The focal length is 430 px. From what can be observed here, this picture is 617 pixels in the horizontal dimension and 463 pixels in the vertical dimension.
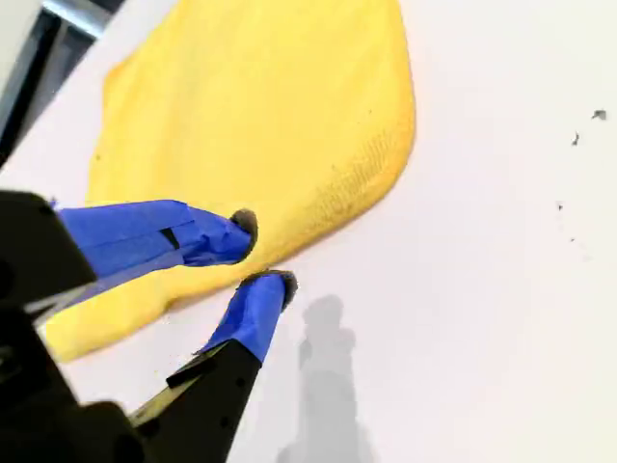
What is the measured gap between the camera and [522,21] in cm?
15.6

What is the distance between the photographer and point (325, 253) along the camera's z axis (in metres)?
0.184

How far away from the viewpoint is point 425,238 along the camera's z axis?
15.6 centimetres

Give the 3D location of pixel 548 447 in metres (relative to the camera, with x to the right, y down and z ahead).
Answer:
(0.062, 0.057, 0.115)

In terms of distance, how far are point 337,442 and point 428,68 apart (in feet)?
0.482

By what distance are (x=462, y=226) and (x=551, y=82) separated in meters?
0.054

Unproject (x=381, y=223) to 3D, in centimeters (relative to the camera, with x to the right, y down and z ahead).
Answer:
(2.7, -0.3, 17.0)

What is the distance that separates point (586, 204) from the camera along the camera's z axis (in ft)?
0.411

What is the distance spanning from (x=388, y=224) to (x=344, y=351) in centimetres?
5.1

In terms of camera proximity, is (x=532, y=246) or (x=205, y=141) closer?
(x=532, y=246)

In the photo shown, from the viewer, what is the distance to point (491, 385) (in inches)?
5.03

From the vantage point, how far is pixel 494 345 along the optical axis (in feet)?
0.428

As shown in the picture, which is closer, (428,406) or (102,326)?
(428,406)

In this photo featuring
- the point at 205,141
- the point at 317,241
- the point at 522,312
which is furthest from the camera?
the point at 205,141

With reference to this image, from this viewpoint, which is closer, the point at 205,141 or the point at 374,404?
the point at 374,404

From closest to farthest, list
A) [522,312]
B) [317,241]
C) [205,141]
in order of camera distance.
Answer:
1. [522,312]
2. [317,241]
3. [205,141]

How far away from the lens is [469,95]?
6.35 inches

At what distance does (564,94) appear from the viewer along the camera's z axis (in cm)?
13.9

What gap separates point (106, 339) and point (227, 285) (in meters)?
0.107

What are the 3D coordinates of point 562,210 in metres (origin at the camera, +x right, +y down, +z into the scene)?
(0.074, -0.006, 0.129)

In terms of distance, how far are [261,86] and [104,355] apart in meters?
0.182

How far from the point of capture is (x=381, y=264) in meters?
0.165

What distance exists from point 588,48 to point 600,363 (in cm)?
9.6
